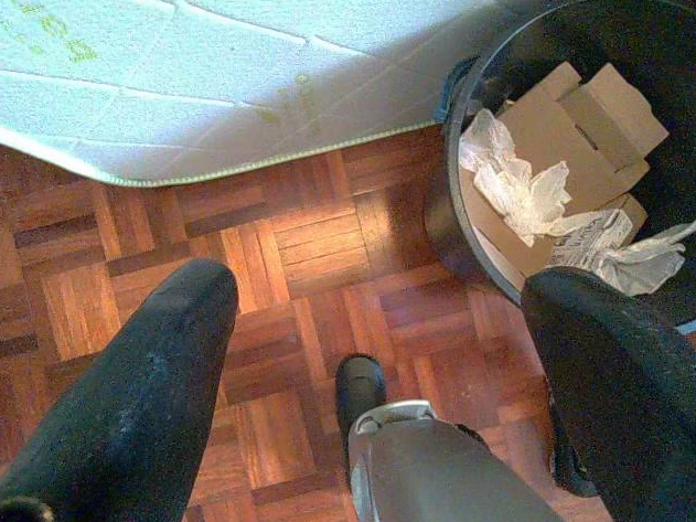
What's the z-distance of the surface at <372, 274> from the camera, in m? 0.640m
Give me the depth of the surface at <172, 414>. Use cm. 6.6cm
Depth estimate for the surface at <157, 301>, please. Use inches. 3.0in
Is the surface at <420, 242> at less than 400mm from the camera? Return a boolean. false
